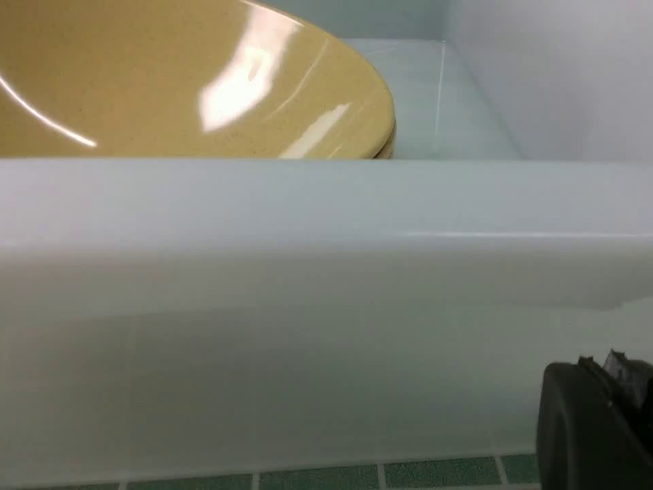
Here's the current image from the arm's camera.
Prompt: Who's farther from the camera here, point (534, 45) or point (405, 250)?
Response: Point (534, 45).

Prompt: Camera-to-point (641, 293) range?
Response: 141 mm.

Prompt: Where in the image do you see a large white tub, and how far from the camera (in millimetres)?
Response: (365, 224), 122 mm

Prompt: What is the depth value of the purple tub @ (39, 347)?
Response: Not in the image.

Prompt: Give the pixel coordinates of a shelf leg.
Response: Not in view.

